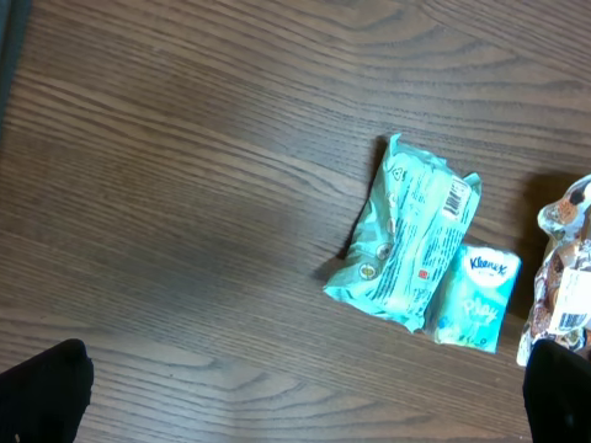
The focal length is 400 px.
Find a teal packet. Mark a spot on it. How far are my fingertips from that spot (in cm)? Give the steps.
Where the fingertips would meet: pixel (284, 364), depth: about 9.5 cm
Teal packet: pixel (422, 203), depth: about 27.3 cm
Forward = object depth - fingertip depth = 27.3 - 9.5 = 17.8 cm
Right of the fingertips: about 9.2 cm
Down from the fingertips: about -4.7 cm
Straight-line distance = sqrt(forward^2 + right^2 + down^2) = sqrt(17.8^2 + 9.2^2 + (-4.7)^2) = 20.6 cm
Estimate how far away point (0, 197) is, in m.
0.276
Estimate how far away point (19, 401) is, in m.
0.071
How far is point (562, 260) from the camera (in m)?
0.280
